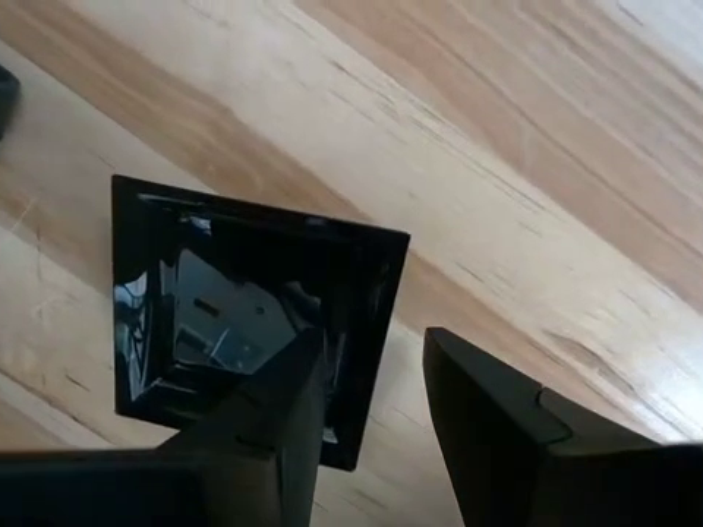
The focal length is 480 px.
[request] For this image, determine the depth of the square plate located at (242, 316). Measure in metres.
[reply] 0.119 m
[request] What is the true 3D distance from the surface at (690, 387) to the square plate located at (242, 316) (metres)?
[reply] 0.110 m
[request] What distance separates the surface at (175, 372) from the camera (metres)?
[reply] 0.128 m
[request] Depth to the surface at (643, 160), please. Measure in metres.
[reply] 0.101 m
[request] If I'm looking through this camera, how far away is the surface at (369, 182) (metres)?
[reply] 0.109 m
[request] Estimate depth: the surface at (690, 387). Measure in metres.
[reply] 0.116 m
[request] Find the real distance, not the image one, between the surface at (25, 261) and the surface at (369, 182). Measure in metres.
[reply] 0.097 m
